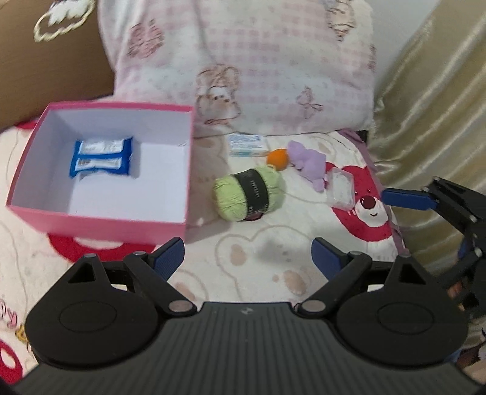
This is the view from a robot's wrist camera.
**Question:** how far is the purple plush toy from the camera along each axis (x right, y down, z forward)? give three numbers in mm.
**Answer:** (131, -54, 459)

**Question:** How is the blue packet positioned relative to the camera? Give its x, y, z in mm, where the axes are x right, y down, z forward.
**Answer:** (-242, -55, 355)

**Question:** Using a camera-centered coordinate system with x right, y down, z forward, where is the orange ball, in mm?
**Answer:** (66, -58, 450)

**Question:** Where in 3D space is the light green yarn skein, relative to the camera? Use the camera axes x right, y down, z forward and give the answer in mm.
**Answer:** (-25, 13, 348)

